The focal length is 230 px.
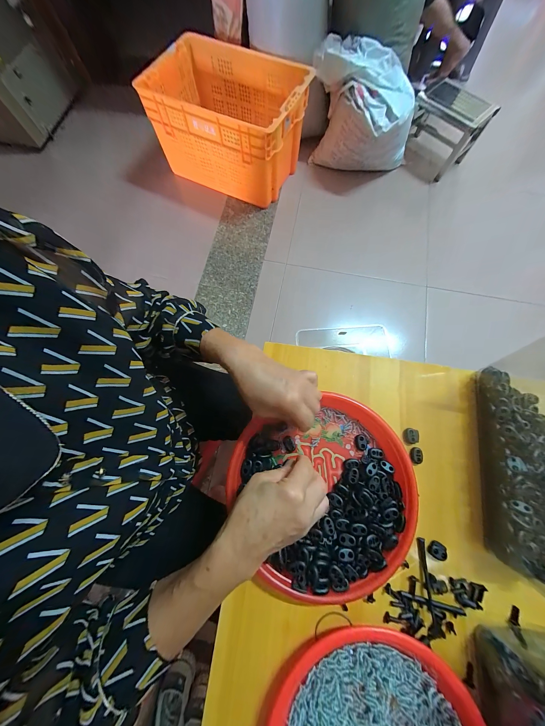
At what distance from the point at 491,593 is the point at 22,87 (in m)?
2.274

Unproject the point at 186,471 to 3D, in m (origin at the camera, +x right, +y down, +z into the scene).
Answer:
(-0.130, 0.163, 0.345)

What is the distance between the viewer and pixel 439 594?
0.281 meters

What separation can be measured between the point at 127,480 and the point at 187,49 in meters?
1.574

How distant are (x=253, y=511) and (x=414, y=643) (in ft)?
0.812

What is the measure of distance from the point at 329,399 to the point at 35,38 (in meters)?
2.067

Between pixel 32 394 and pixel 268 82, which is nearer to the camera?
pixel 32 394

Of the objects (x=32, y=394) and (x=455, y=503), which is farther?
(x=455, y=503)

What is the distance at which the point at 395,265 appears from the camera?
6.408 ft

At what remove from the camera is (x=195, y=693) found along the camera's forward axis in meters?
0.574

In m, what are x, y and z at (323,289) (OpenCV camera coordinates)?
(0.262, -0.380, 1.182)

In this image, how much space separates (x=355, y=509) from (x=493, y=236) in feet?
6.757

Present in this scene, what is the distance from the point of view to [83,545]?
18.2cm

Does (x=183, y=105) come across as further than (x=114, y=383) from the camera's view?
Yes

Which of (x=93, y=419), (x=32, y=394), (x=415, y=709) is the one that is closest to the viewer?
(x=32, y=394)

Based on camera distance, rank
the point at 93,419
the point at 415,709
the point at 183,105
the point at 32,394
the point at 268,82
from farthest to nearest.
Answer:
the point at 268,82 → the point at 183,105 → the point at 415,709 → the point at 93,419 → the point at 32,394

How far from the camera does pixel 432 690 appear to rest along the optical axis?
251 millimetres

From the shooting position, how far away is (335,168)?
3.920ft

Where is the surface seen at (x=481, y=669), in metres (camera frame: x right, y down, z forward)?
(0.233, 0.341, 0.255)

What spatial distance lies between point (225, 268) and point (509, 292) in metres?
1.873

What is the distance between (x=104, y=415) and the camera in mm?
216

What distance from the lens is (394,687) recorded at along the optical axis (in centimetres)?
25.4

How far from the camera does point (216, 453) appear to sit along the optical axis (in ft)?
2.617
